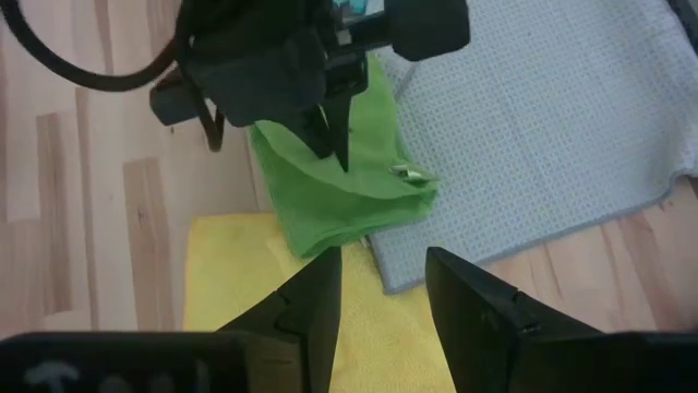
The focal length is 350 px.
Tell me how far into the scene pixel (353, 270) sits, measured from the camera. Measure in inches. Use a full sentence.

The camera is separated from pixel (353, 270) by 13.2 inches.

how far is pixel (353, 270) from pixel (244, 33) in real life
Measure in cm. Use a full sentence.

Measured in 3D, the distance from pixel (244, 33) to pixel (353, 270) is 23.5 centimeters.

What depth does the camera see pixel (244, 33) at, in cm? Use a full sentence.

In camera coordinates, pixel (244, 33) has a depth of 15.0 centimeters.

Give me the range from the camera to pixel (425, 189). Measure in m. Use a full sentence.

The distance from the camera to pixel (425, 189) is 0.328 meters.

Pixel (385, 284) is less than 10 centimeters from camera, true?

No.

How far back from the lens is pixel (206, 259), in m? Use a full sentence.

Pixel (206, 259) appears at a camera distance of 0.343 meters.

